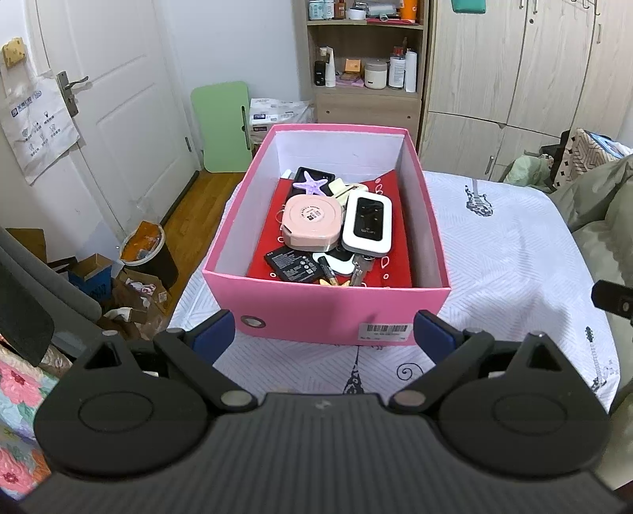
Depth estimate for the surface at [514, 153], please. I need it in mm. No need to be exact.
1105
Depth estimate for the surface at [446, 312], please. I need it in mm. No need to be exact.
315
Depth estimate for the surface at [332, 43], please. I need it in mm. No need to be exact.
1135
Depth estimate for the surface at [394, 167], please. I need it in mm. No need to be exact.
444
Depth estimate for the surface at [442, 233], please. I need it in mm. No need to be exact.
402
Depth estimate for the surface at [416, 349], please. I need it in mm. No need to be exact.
284
